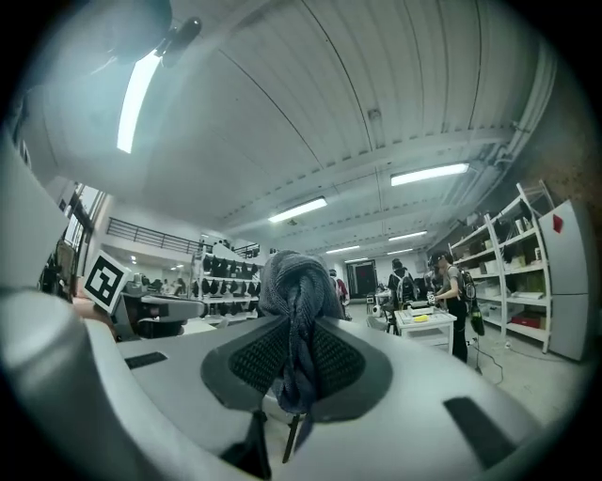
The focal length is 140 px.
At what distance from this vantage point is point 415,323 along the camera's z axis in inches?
42.82

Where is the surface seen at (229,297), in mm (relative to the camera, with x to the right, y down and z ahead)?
(-1422, 1054, 2579)

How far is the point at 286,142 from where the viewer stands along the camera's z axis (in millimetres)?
1527

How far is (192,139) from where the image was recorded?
125.4 centimetres

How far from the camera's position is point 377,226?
4.137 m

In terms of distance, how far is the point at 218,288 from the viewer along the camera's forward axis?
2384 mm

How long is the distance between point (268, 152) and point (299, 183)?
69.4 centimetres

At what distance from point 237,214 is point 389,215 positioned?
11.721ft

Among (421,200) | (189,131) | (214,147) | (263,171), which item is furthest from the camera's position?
(421,200)

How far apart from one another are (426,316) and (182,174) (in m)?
3.752

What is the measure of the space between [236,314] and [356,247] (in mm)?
4167

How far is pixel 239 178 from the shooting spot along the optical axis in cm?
204.8

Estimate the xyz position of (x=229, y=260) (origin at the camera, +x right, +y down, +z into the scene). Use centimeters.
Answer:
(-146.0, 33.0, 273.3)

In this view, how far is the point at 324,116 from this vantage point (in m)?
1.208

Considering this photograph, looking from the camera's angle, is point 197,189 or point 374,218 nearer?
point 197,189

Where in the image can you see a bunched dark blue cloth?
[295,282]

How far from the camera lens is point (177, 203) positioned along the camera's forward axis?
2396 mm

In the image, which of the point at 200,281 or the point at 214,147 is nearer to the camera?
the point at 214,147
